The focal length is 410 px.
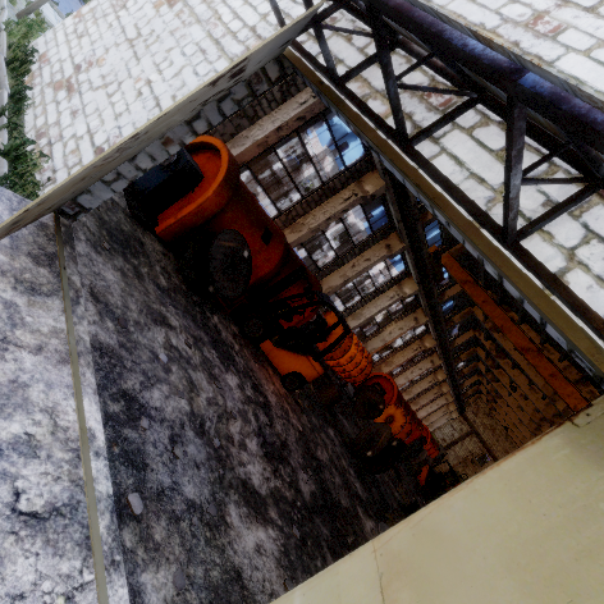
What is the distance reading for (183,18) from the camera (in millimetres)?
7235

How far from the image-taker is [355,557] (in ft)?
8.33

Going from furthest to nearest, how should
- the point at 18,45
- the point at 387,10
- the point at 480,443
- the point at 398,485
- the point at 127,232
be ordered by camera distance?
the point at 480,443 → the point at 398,485 → the point at 18,45 → the point at 127,232 → the point at 387,10

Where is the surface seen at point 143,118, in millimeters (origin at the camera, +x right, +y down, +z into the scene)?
(-2324, -2729, 6173)

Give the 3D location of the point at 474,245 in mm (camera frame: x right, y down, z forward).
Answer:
(1405, -465, 3244)

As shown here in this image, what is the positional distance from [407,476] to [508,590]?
2332cm

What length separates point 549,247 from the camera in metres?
2.97

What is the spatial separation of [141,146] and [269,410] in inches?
232

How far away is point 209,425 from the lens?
6.39 metres

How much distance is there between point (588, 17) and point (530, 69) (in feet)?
10.2

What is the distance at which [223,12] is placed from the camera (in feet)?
22.2

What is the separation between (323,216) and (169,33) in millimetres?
9739

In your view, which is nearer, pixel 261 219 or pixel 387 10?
pixel 387 10

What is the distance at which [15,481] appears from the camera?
3.29 m

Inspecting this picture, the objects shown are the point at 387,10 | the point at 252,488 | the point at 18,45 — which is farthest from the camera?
the point at 18,45

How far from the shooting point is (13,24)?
1042cm

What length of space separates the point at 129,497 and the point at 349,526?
671 centimetres

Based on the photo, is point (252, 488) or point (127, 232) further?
point (127, 232)

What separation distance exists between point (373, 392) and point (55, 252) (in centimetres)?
1702

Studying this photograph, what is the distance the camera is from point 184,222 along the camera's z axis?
897 cm

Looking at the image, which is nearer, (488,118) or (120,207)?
(488,118)

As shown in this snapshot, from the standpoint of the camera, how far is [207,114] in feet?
19.0

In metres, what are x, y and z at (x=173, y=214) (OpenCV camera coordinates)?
(-2.89, -2.00, 9.44)
